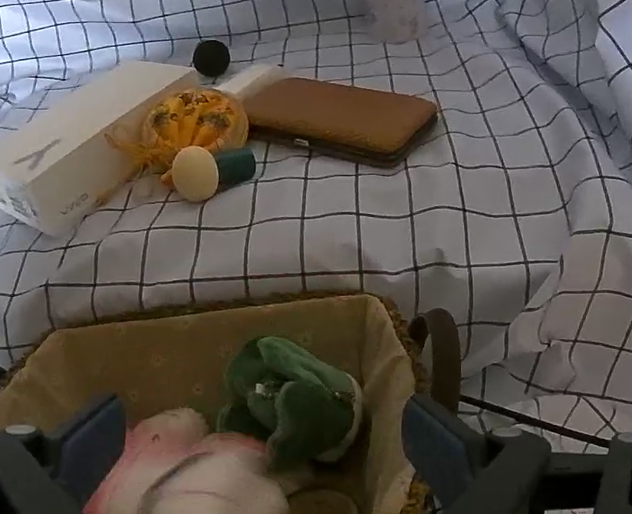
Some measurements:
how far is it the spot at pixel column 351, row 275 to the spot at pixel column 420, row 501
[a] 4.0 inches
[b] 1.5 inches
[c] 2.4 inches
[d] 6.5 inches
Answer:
[d] 6.5 inches
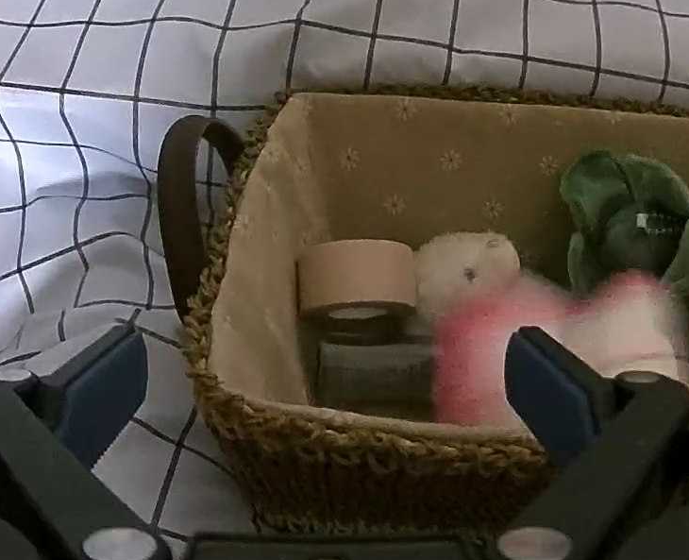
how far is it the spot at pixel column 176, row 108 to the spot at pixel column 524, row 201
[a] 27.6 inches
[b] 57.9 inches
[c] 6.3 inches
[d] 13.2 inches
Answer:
[c] 6.3 inches
